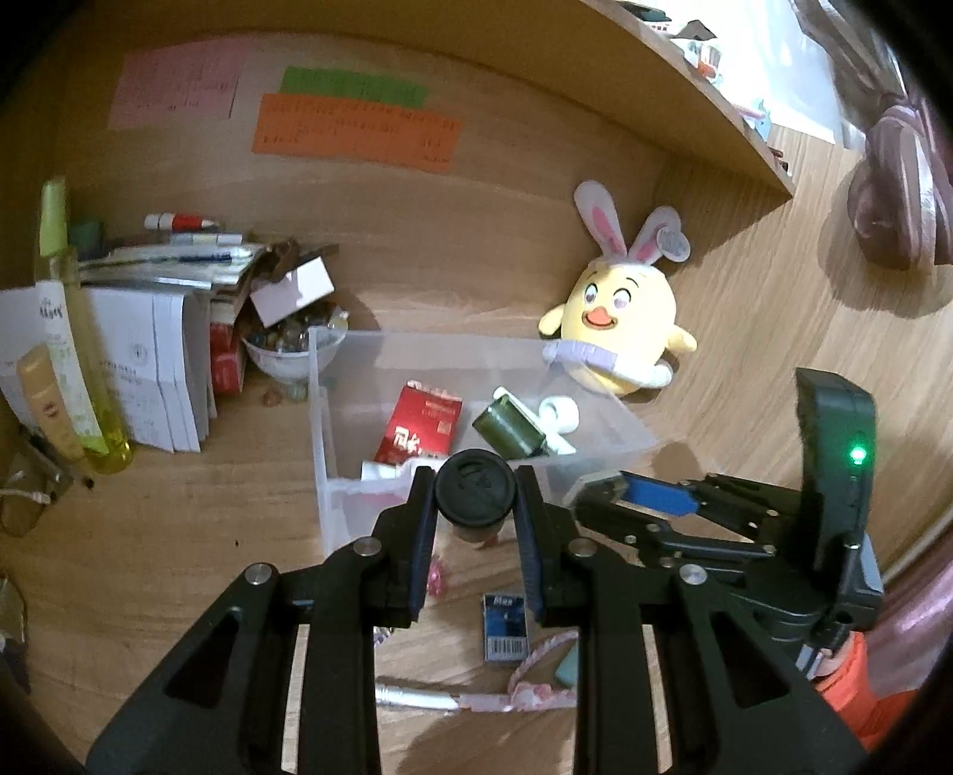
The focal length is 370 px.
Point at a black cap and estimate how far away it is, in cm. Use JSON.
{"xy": [475, 488], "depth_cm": 10.7}
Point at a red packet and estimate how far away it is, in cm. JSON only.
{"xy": [422, 426], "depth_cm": 30.0}
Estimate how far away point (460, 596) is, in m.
0.206
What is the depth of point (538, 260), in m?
0.460
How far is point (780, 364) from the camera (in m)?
0.319
